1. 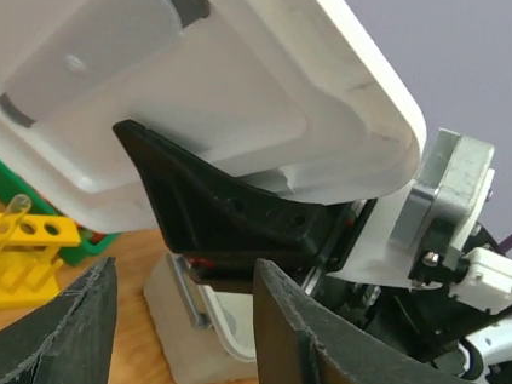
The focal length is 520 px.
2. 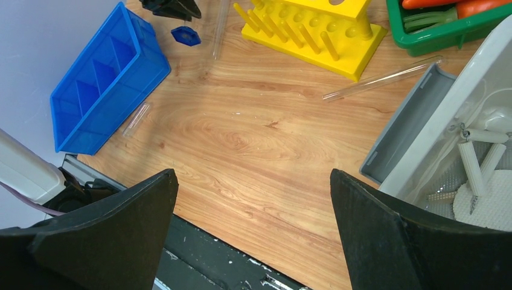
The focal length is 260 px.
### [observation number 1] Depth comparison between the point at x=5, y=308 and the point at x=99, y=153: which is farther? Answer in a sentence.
Between the point at x=5, y=308 and the point at x=99, y=153, the more distant from the lens is the point at x=5, y=308.

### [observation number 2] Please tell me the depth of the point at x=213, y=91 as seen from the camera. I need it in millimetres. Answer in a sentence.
The scene depth at the point at x=213, y=91 is 499 millimeters.

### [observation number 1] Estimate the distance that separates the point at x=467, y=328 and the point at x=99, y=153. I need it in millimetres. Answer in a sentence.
The point at x=467, y=328 and the point at x=99, y=153 are 229 millimeters apart.

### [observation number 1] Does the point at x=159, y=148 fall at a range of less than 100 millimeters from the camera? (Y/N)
N

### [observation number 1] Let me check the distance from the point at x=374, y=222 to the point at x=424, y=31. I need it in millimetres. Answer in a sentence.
A string stretched from the point at x=374, y=222 to the point at x=424, y=31 would measure 704 millimeters.

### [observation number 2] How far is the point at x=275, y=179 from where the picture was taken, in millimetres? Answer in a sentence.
The point at x=275, y=179 has a depth from the camera of 395 millimeters.

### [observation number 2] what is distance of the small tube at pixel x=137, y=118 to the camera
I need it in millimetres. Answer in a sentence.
The small tube at pixel x=137, y=118 has a depth from the camera of 615 millimeters.

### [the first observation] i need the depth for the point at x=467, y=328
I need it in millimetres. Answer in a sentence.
The z-distance from the camera to the point at x=467, y=328 is 292 millimeters.

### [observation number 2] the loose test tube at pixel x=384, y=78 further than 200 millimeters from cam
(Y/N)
Y

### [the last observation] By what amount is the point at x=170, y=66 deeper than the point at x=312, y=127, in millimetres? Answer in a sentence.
The extra depth of the point at x=170, y=66 over the point at x=312, y=127 is 204 millimeters.

